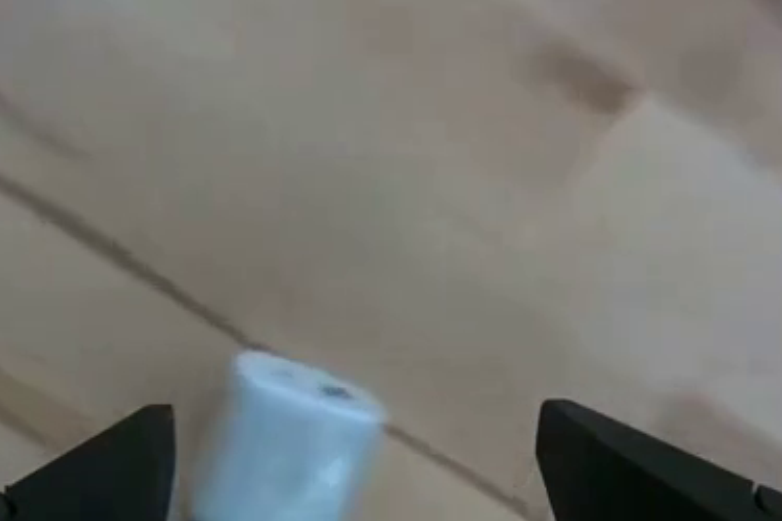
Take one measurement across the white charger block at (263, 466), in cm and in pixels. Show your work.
True size ≈ 2.8 cm
Edges: (209, 450), (355, 494)
Apparent size = √((355 − 209)² + (494 − 450)²) = 152 px
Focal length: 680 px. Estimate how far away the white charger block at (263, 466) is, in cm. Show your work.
Depth = focal length × true size / apparent size = 680 × 2.8 / 152 = 12.5 cm
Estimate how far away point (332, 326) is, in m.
0.144
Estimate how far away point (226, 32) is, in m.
0.136
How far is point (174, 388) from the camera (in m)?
0.147
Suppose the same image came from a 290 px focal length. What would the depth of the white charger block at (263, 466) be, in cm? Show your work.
Depth = focal length × true size / apparent size = 290 × 2.8 / 152 = 5.3 cm
